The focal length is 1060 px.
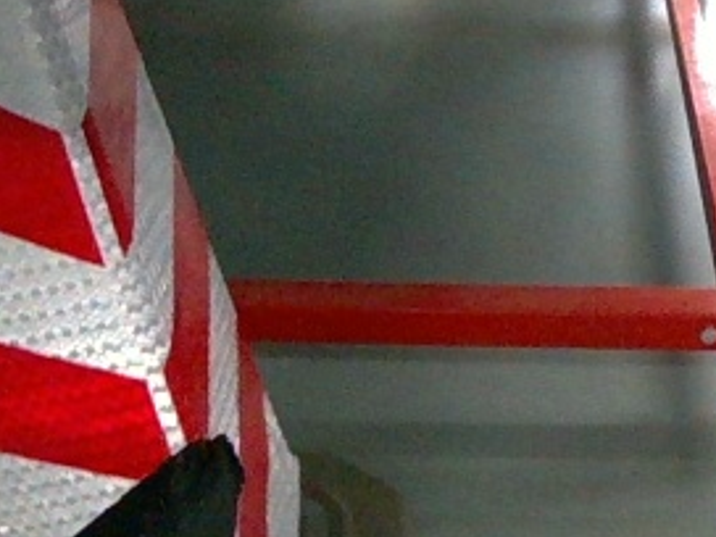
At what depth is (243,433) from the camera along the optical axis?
0.669 metres

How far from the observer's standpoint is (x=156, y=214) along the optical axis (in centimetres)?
57.7

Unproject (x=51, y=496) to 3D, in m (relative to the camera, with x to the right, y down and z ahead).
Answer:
(-0.151, 0.115, 0.574)

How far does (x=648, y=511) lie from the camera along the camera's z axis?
0.832 metres

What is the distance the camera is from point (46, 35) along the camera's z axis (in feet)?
1.577

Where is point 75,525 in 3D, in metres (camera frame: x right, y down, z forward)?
(-0.141, 0.132, 0.582)

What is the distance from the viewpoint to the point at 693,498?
2.753ft

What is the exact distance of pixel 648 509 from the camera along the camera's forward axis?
83.5 centimetres

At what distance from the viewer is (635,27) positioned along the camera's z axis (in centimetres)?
180.3

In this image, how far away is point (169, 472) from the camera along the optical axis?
0.313 ft

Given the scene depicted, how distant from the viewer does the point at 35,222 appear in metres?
0.510
